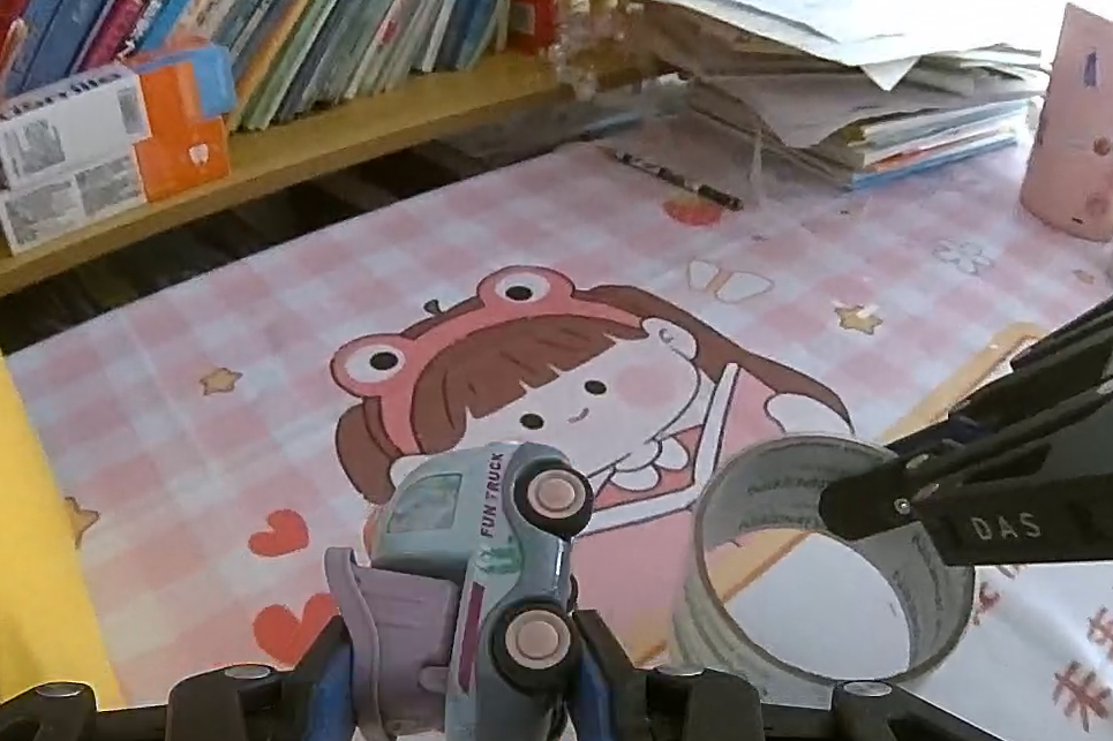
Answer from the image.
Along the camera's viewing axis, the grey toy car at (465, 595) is 13.9 centimeters out.
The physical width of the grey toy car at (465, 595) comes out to 4.0 centimeters.
